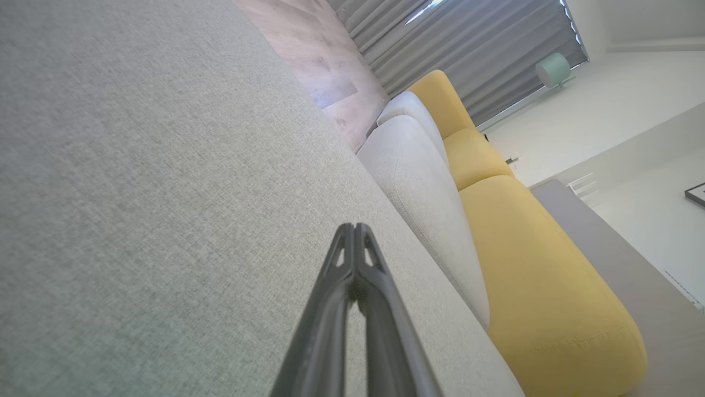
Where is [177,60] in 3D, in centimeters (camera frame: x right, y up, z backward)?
(-12.8, 11.0, -19.2)

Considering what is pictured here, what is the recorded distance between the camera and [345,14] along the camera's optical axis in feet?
10.102

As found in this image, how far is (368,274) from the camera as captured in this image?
0.077 metres

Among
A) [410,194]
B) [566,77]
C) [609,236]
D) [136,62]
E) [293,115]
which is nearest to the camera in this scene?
[136,62]

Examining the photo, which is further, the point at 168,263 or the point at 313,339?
the point at 168,263

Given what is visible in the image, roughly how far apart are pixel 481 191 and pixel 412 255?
1.336 meters

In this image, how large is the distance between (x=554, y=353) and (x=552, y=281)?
8.72 inches

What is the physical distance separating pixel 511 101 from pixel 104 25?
3.854 m

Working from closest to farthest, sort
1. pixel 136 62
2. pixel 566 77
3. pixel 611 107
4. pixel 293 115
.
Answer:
1. pixel 136 62
2. pixel 293 115
3. pixel 611 107
4. pixel 566 77

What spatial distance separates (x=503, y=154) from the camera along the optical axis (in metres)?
2.373

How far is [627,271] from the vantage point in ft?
3.300

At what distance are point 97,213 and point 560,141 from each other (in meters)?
2.538

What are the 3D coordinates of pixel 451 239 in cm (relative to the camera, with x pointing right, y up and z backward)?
(27.2, -8.0, -74.0)

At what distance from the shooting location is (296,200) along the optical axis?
220mm

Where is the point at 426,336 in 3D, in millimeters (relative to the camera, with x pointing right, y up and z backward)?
(78, -134, -285)

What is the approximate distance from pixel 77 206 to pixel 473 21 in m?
3.761

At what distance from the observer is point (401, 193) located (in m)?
0.654

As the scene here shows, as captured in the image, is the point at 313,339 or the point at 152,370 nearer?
the point at 313,339

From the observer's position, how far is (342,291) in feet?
0.242

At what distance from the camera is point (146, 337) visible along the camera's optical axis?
109mm

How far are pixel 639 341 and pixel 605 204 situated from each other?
4.285 ft

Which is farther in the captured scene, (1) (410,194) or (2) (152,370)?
(1) (410,194)

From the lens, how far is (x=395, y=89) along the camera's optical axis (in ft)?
11.003
